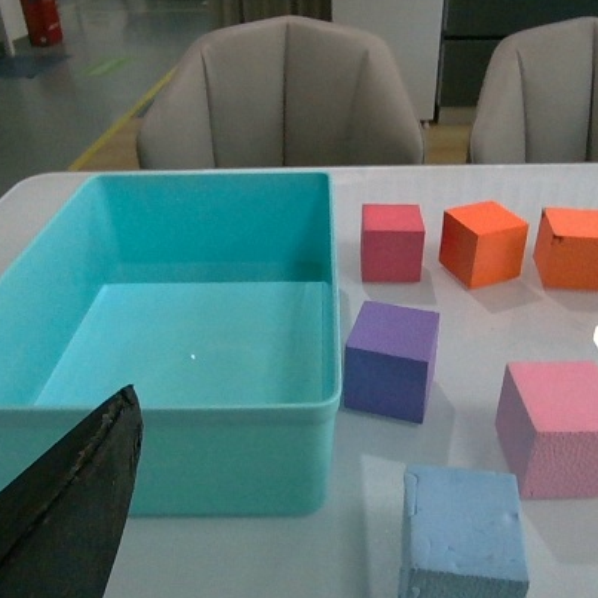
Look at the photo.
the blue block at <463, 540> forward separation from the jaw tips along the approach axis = 4 inches
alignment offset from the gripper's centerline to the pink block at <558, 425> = Right 5 inches; down 7 inches
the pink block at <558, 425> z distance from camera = 14 inches
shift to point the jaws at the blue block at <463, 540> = Right 3 inches; down 7 inches
